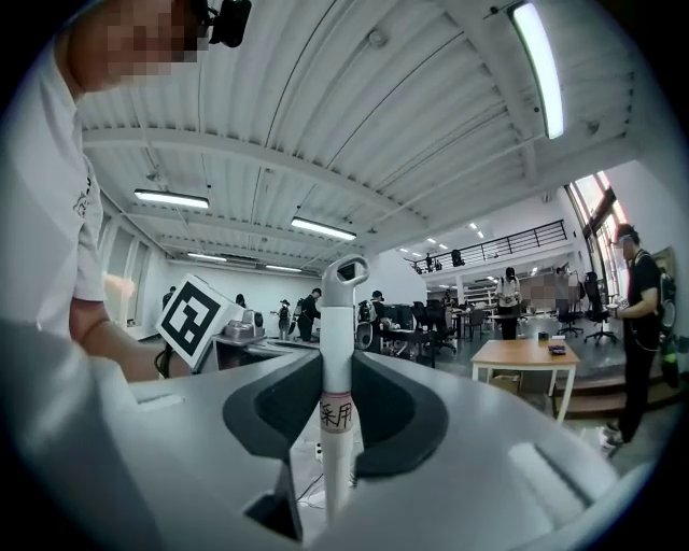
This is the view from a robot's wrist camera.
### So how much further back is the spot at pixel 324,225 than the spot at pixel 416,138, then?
3.9 ft

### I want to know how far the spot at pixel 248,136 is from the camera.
4.0 ft

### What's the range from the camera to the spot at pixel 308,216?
8.9 ft

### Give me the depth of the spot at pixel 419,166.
5.4 ft

